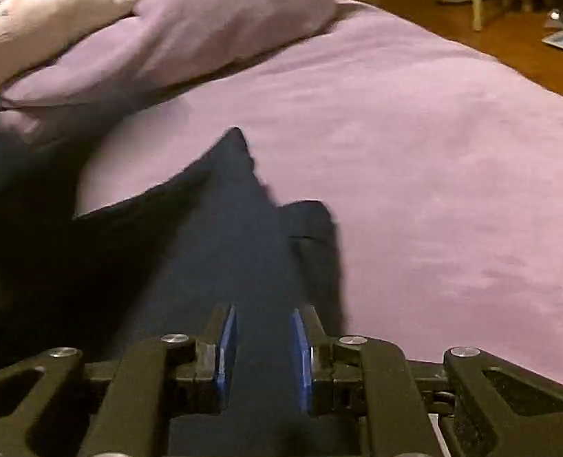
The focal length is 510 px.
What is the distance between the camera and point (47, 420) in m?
0.068

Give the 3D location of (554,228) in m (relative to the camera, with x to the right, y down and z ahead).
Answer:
(0.168, 0.002, 0.285)

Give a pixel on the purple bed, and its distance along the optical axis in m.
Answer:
(496, 170), 0.356 m

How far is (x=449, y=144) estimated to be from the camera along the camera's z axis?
40.5cm

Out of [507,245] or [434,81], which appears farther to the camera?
[434,81]

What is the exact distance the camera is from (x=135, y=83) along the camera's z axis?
0.728m

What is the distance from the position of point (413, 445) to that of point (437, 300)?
0.747 ft

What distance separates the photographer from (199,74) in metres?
0.729

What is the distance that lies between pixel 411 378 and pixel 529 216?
262 mm

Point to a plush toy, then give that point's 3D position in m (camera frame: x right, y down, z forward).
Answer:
(7,39), at (-0.454, -0.309, 0.724)

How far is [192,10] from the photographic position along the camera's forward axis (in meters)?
0.681

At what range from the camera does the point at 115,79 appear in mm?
722

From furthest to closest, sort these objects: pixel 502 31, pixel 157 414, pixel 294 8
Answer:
pixel 502 31, pixel 294 8, pixel 157 414

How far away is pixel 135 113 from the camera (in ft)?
2.417

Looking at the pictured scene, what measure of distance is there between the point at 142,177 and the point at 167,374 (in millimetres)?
488

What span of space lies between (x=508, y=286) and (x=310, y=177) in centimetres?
21.4

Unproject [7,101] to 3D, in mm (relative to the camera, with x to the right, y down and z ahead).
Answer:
(-466, -211, 766)

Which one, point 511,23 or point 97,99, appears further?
point 511,23

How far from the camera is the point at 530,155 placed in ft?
1.163
